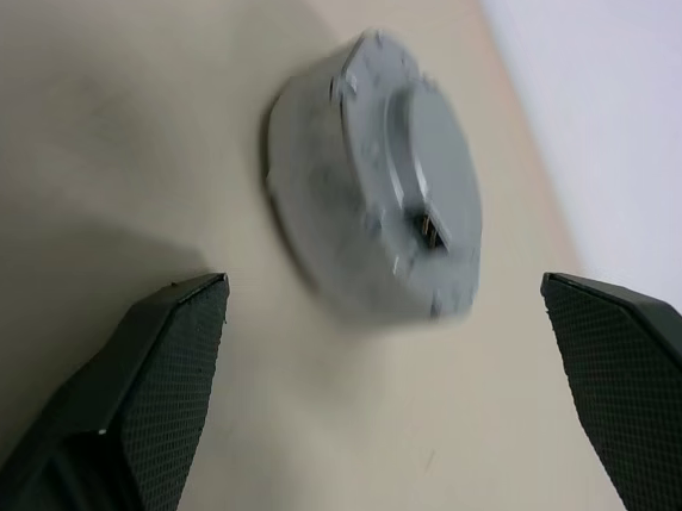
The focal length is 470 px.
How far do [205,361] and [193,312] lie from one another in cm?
1.1

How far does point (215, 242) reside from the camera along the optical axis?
10.7 cm

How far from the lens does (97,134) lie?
0.294 ft

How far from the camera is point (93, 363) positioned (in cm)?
6.3

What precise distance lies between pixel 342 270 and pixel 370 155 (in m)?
0.030

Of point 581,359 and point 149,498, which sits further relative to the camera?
point 581,359

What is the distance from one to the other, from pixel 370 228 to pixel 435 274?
25 millimetres

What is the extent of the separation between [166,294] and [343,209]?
0.046 meters

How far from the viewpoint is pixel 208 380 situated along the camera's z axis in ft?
0.284

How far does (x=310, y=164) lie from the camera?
0.369ft

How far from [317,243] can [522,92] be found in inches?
15.36

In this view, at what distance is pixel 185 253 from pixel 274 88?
0.198 feet

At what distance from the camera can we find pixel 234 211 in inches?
4.51

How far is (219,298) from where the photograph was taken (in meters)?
0.091

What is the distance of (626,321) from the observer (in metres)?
0.072

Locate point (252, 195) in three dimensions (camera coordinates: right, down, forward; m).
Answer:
(-0.023, -0.015, 0.121)

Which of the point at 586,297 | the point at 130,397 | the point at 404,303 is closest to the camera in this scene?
the point at 130,397

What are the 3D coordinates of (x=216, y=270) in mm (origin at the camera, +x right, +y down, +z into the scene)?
(-28, 3, 106)

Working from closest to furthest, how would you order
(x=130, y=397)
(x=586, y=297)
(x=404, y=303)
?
(x=130, y=397)
(x=586, y=297)
(x=404, y=303)

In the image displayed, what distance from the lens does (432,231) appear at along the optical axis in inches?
4.61

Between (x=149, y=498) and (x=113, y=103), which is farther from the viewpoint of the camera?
(x=113, y=103)

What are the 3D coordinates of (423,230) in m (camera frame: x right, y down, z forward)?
(0.021, -0.006, 0.117)

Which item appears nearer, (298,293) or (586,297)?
(586,297)
